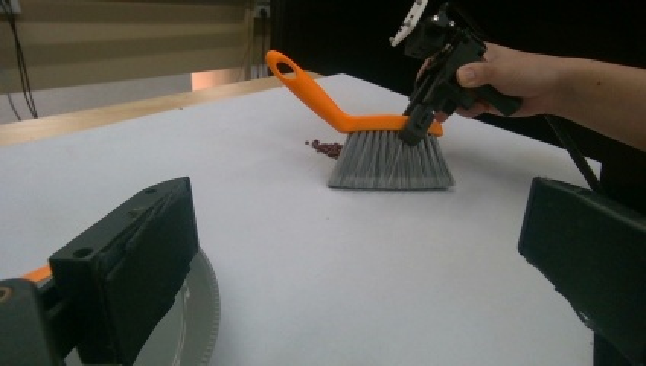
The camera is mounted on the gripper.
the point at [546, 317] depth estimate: 241 millimetres.
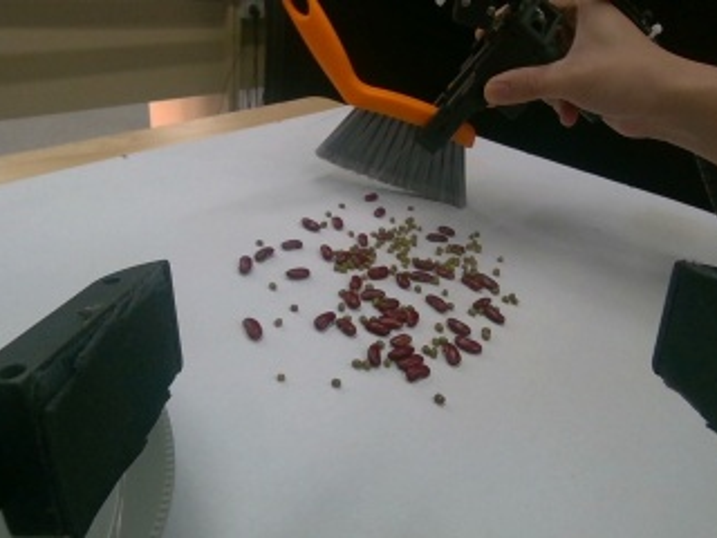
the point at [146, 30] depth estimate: 1529 millimetres.
